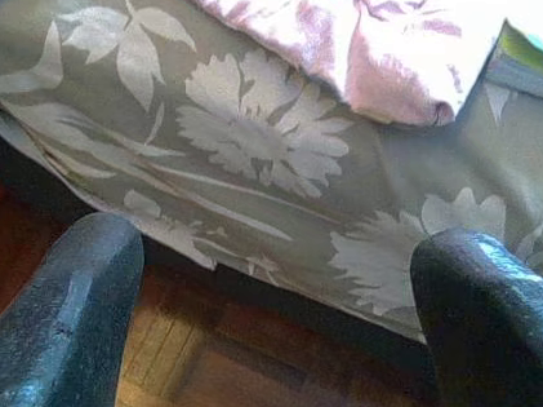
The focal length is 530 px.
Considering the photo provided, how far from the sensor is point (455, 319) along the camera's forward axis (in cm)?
8.7

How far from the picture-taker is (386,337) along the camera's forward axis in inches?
19.35

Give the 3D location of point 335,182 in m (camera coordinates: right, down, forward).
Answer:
(0.038, -0.012, 0.320)

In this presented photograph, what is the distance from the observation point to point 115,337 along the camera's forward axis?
0.270 ft

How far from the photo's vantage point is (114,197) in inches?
17.86

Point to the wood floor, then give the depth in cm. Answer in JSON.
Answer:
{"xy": [187, 392], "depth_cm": 61.0}

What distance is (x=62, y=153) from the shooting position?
0.421 m

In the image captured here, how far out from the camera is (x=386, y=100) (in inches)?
10.55

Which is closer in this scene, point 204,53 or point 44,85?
point 204,53

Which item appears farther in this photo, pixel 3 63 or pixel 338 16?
pixel 3 63

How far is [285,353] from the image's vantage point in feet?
2.067

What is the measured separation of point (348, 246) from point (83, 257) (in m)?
0.305

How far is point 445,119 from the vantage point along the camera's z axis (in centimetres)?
26.2

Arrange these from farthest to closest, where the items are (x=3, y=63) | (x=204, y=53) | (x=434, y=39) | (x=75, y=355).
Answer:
(x=3, y=63) → (x=204, y=53) → (x=434, y=39) → (x=75, y=355)

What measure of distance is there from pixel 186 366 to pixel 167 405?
1.95 inches

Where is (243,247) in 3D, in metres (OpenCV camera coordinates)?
(-0.024, 0.037, 0.434)

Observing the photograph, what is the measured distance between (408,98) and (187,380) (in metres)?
0.471

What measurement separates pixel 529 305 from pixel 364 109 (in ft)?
0.705
